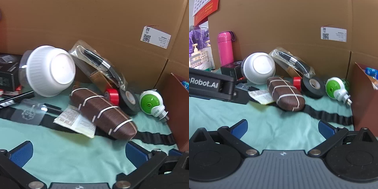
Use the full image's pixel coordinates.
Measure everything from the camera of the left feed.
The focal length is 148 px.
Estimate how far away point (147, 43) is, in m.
0.303
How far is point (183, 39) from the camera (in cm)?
28.1
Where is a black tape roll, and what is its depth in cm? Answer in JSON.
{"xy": [130, 98], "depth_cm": 32.3}
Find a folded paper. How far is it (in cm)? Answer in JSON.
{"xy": [77, 122], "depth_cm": 26.0}
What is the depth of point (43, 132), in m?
0.239
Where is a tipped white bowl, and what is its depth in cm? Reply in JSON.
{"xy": [51, 71], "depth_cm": 26.1}
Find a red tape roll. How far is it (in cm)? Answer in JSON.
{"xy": [111, 95], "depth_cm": 30.3}
